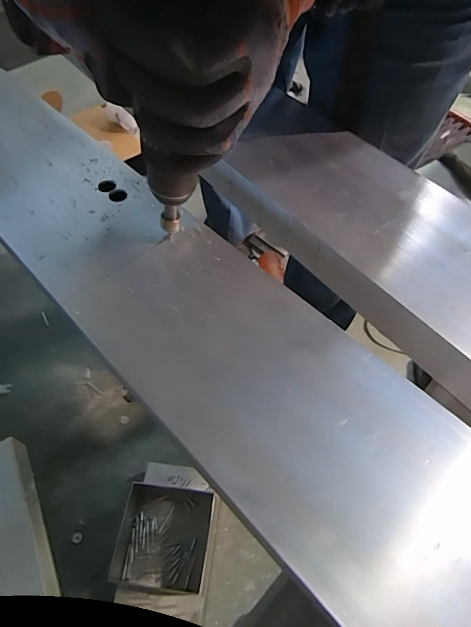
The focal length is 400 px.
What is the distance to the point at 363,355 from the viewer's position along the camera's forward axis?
0.30 m

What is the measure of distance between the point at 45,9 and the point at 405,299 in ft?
1.06

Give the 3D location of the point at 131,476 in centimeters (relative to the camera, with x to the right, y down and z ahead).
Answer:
(-21.9, 34.2, 82.8)

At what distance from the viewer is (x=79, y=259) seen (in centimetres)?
35.8

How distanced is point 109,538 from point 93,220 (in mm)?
643

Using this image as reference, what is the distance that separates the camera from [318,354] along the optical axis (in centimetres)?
30.8

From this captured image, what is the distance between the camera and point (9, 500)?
0.904 ft

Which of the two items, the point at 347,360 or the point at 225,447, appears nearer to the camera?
the point at 225,447

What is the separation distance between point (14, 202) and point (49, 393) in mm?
651

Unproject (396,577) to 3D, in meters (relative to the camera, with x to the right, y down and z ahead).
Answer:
(0.095, 0.155, 0.232)

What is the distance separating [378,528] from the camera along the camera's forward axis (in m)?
0.25

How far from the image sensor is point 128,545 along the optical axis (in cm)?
71.0

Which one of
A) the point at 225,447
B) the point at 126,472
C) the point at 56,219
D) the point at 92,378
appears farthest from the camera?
the point at 92,378

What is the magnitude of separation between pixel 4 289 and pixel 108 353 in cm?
97.3

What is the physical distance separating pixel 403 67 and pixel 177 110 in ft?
1.02

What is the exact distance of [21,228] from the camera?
38.0 cm

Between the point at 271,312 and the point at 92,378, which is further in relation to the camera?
the point at 92,378

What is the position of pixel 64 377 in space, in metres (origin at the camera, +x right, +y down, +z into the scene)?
(-0.412, 0.154, 0.955)

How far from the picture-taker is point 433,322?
1.035 ft

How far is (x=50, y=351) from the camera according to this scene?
100.6 cm

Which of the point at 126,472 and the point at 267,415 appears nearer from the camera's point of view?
the point at 267,415

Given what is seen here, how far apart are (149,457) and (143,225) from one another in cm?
62.7

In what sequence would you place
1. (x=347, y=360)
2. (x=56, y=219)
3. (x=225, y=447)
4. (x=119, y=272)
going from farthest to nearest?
(x=56, y=219) > (x=119, y=272) > (x=347, y=360) > (x=225, y=447)
